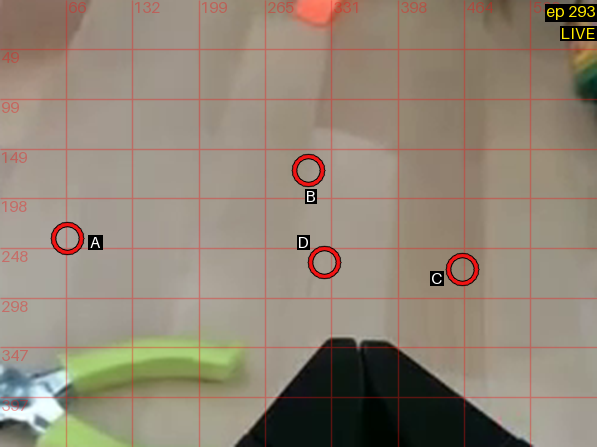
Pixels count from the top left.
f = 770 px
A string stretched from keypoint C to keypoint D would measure 6.8 cm.
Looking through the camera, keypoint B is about 39.7 cm away.
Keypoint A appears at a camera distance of 35.1 cm.
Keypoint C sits 37.6 cm from the camera.
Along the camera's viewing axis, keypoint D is 36.6 cm out.
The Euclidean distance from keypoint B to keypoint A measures 12.5 cm.
